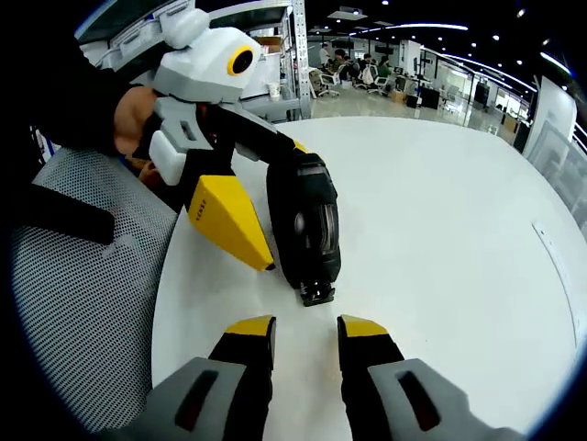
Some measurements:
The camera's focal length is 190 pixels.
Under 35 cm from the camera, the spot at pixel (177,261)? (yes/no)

Yes

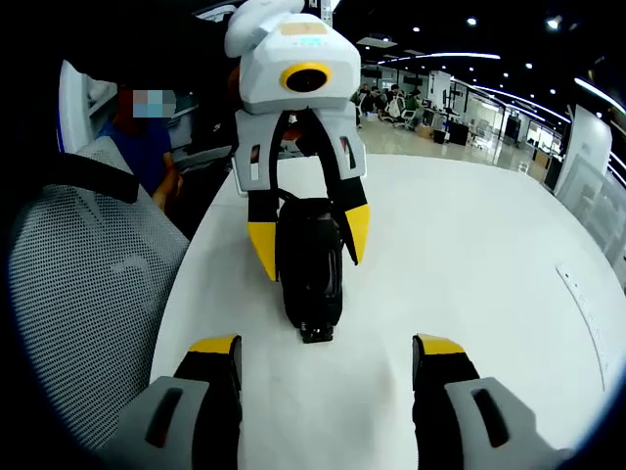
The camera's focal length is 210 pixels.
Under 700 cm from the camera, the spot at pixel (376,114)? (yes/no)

Yes

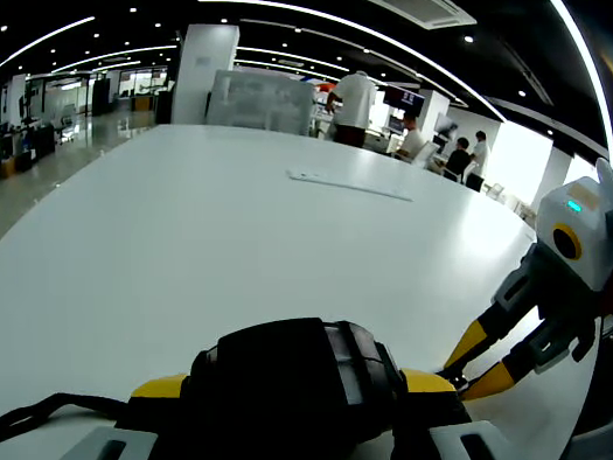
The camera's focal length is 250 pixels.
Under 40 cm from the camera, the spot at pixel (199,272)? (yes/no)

Yes

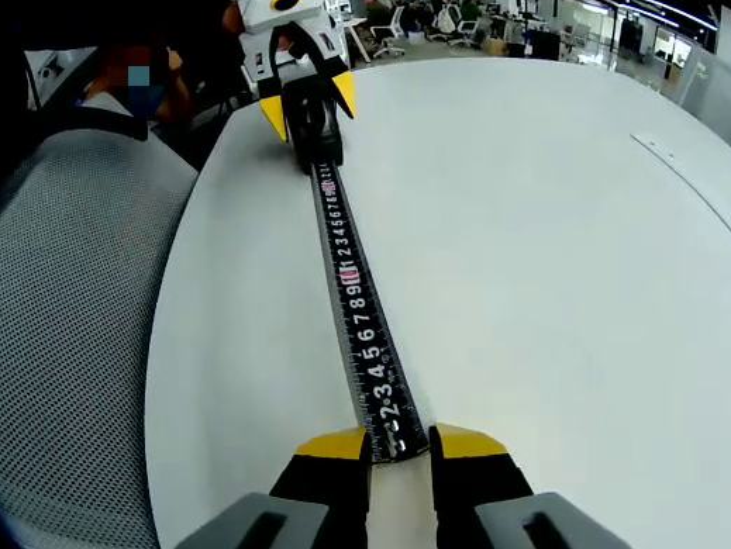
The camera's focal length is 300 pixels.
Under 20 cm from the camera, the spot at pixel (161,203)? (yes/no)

No

